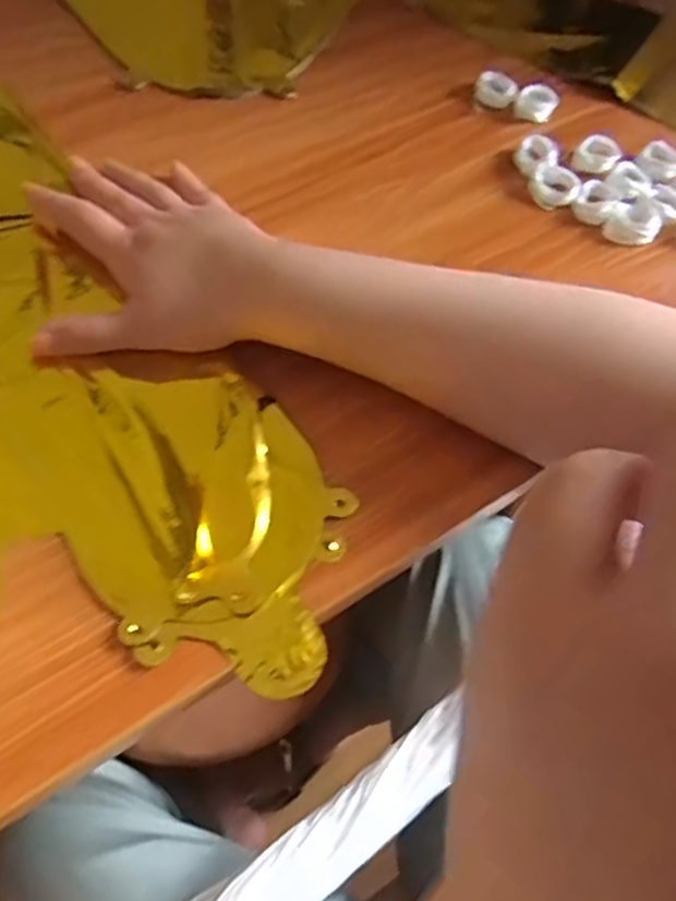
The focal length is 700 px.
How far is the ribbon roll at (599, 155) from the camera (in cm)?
47.0
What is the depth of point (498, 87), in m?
0.496
